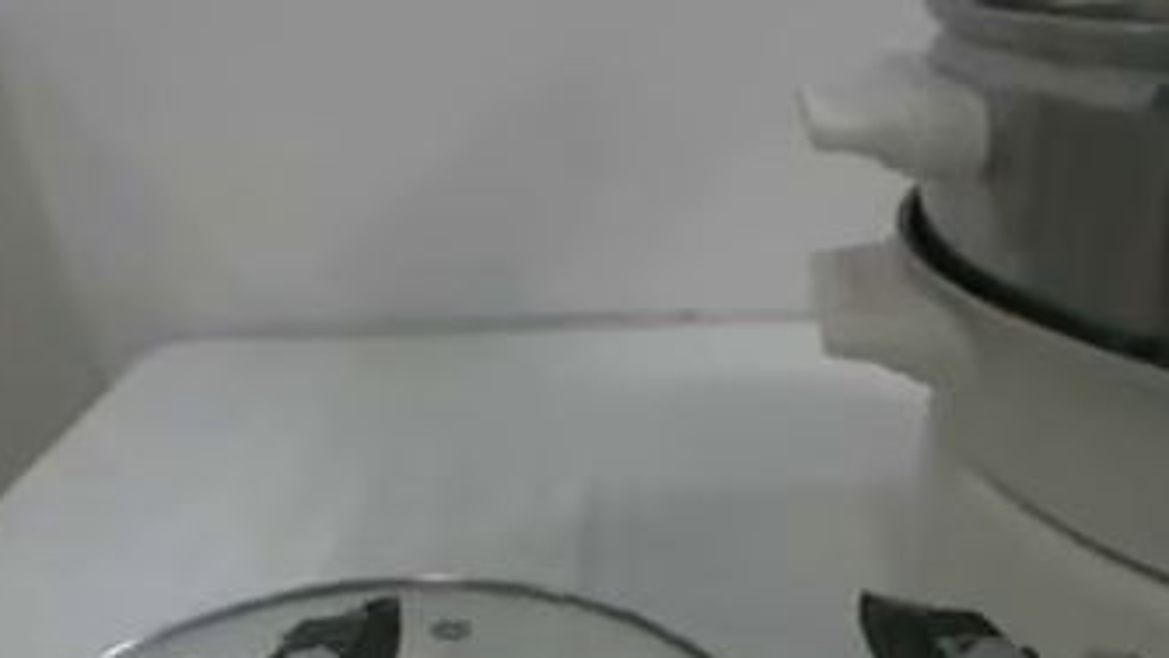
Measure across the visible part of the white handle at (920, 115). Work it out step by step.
Physical size ≈ 4.8 cm
Opposite edges: (803, 115), (985, 115)
Apparent size = 985 - 803 = 182 px
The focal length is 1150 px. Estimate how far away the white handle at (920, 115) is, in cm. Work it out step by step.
Distance from the camera = focal length × physical size / apparent size = 1150 × 4.8 / 182 = 30.3 cm
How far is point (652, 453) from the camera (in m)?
0.550
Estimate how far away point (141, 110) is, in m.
0.692
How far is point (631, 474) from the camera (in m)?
0.533
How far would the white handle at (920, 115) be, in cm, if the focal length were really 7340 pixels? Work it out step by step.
Distance from the camera = focal length × physical size / apparent size = 7340 × 4.8 / 182 = 193.6 cm
